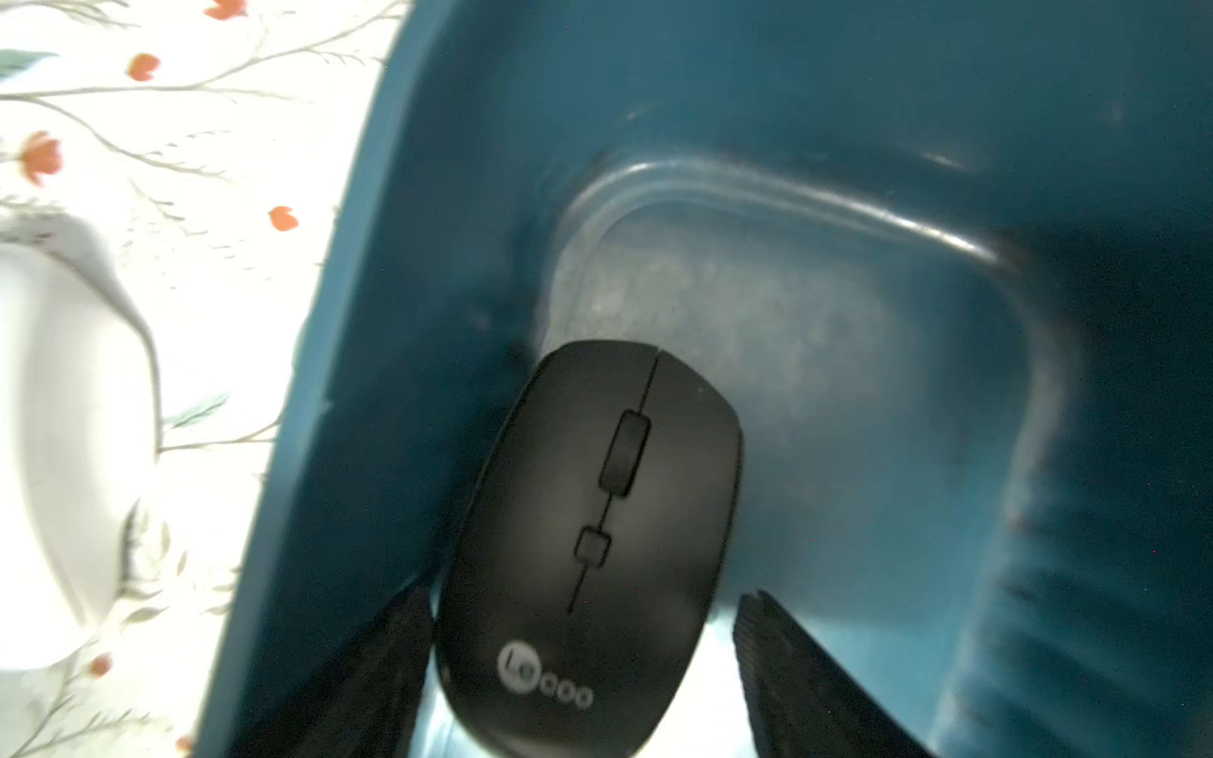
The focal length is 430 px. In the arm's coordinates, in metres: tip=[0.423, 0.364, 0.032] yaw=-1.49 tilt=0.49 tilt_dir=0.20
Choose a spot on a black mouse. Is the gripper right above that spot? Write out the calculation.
Black mouse: at (579, 590)
Going straight down, the gripper lands at: (593, 615)
Error right in the image ≈ -0.002 m
Error up in the image ≈ 0.009 m
Image right, in the arm's axes = (cos(yaw), sin(yaw)) = (cos(-1.49), sin(-1.49)) = (0.081, -0.997)
Image up, in the arm's axes = (-sin(yaw), cos(yaw)) = (0.997, 0.081)
Move = error right × image right + error up × image up = -0.002 × (0.081, -0.997) + 0.009 × (0.997, 0.081) = (0.009, 0.003) m
Goal = tip + move = (0.423, 0.364) + (0.009, 0.003) = (0.432, 0.367) m
Length of the move = √(0.009² + 0.003²) = 0.009 m
Lined up (within 0.02 m)? 0.009 < 0.02, so yes
